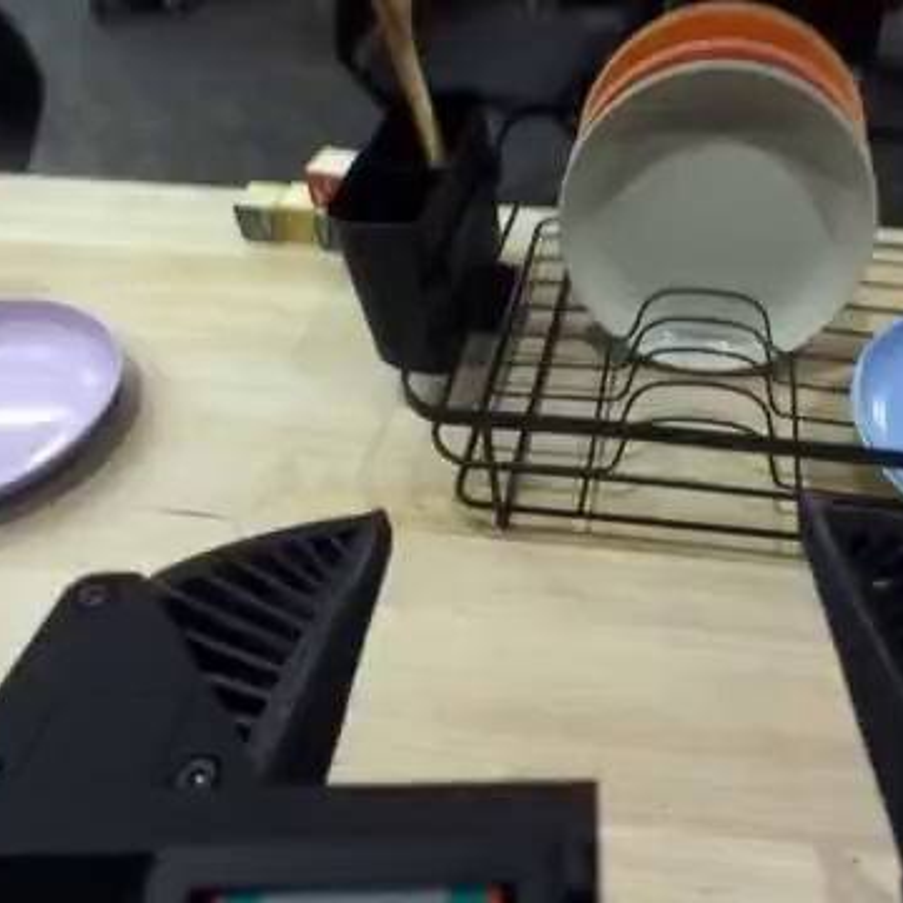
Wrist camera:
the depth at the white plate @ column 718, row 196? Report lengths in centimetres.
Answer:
52.2cm
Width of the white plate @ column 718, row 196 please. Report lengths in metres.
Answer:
0.174m
